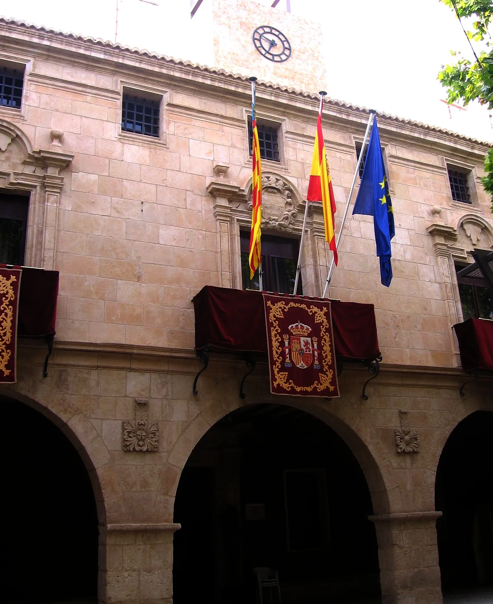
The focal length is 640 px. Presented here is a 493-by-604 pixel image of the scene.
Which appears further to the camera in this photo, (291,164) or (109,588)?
(291,164)

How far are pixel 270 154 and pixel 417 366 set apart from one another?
556 cm

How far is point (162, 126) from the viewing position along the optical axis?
12898mm

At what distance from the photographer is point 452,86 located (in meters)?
12.8

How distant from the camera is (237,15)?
23219mm

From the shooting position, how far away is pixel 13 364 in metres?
9.41

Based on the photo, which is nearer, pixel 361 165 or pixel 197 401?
pixel 197 401

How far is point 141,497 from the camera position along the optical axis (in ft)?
33.6

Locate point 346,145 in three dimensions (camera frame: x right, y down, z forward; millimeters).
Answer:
(2311, -3619, 14828)

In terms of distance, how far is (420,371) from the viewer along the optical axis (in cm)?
1316

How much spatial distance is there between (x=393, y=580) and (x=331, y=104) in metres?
10.1

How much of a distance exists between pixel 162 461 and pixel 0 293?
12.2 ft

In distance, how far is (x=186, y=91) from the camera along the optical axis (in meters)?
13.3

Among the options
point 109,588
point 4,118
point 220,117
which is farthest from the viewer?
point 220,117

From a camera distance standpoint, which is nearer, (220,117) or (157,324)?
(157,324)

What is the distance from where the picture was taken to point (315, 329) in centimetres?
1162

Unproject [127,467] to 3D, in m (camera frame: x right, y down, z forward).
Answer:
(-1.91, 2.66, 10.27)

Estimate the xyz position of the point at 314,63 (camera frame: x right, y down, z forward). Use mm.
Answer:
(2539, -8946, 24031)

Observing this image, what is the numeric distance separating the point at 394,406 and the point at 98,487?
600 cm

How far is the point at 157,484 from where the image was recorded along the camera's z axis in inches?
410

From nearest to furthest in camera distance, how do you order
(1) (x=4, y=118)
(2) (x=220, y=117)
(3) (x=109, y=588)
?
(3) (x=109, y=588) < (1) (x=4, y=118) < (2) (x=220, y=117)

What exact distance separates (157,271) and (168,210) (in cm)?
132

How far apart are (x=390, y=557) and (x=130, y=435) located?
5.44 meters
